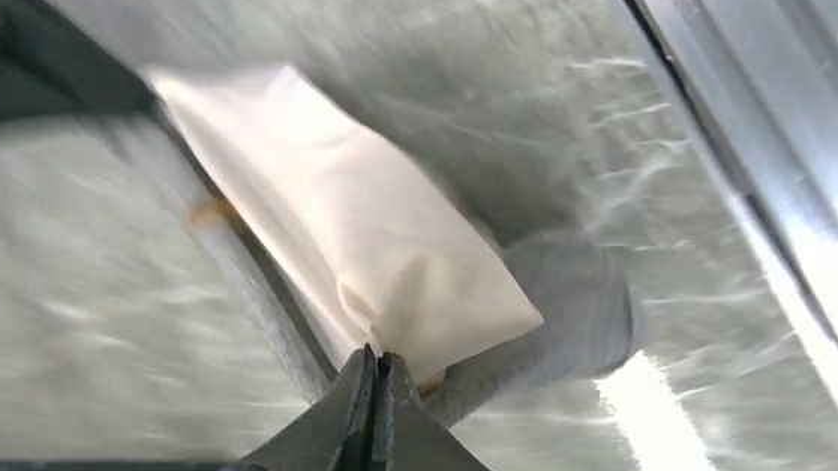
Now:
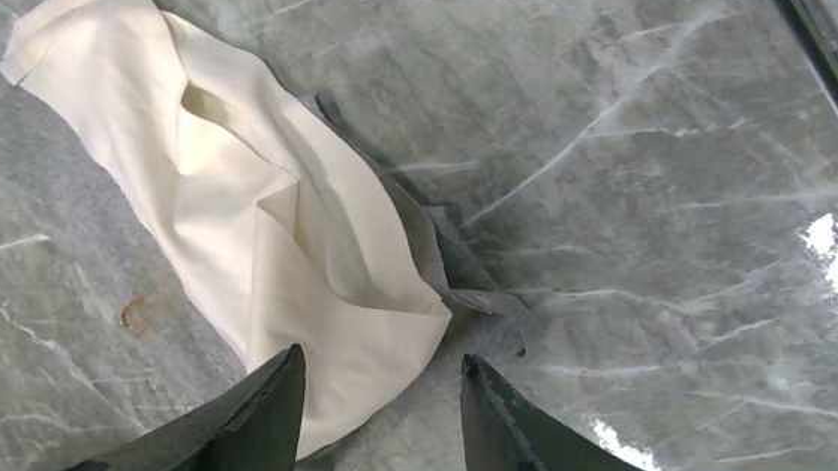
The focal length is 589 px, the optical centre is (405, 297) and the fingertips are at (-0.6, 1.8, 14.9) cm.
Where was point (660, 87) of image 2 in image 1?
[625, 215]
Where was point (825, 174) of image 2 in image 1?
[739, 285]
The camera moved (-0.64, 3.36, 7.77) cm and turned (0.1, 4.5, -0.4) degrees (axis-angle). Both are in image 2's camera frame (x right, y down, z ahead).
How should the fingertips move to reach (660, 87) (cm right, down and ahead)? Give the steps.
In image 1: (625, 215)
Lens distortion: small
Without the rotation = (625, 215) rotated by (-0.1, -4.5, 0.4) degrees = (574, 219)
Shift in y = 219 − 87 = 132 px
Pixels from centre = 219 − 297 = -78 px
Depth = (focal length × move down − pixels from centre × move ahead) ÷ shift = (589 × 3.36 − (-78) × 7.77) ÷ 132 = (1979.04 − (-606.06)) ÷ 132 = 2585.1 ÷ 132 = 19.6 cm
Right of the camera ≈ 8.6 cm
Down from the camera ≈ -7.1 cm
From the fingertips = (right, down, depth) − fingertips = (8.6, -7.1, 19.6) − (-0.6, 1.8, 14.9) = (9.2, -8.9, 4.7) cm
Would closing now pinch that exact spot? no
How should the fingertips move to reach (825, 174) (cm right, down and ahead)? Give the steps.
In image 1: (739, 285)
Lens distortion: small
Without the rotation = (739, 285) rotated by (-0.1, -4.5, 0.4) degrees = (680, 289)
Shift in x = 680 − 825 = -145 px
Pixels from centre = 680 − 405 = 275 px
Depth = (focal length × move right − pixels from centre × move ahead) ÷ shift = (589 × (-0.64) − 275 × 7.77) ÷ (-145) = (-376.96 − 2136.75) ÷ (-145) = -2513.71 ÷ (-145) = 17.3 cm
Right of the camera ≈ 12.5 cm
Down from the camera ≈ -3.7 cm
From the fingertips = (right, down, depth) − fingertips = (12.5, -3.7, 17.3) − (-0.6, 1.8, 14.9) = (13.1, -5.5, 2.4) cm
Would closing now pinch that exact spot? no
